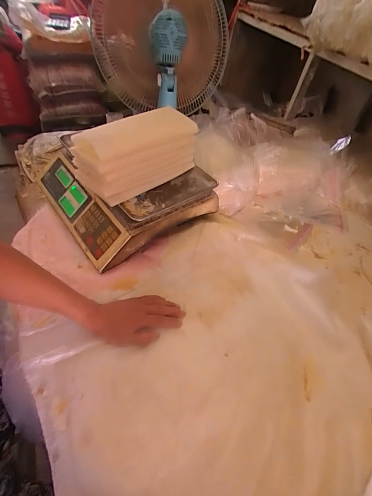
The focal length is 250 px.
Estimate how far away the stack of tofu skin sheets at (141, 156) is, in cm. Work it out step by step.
Edges: (74, 173), (197, 134)
Actual size: about 27.6 cm
Size in pixels = sqrt((197 - 74)^2 + (173 - 134)^2) = 129 px
Distance from the camera = focal length * actual size / size in pixels = 250 * 27.6 / 129 = 53.5 cm
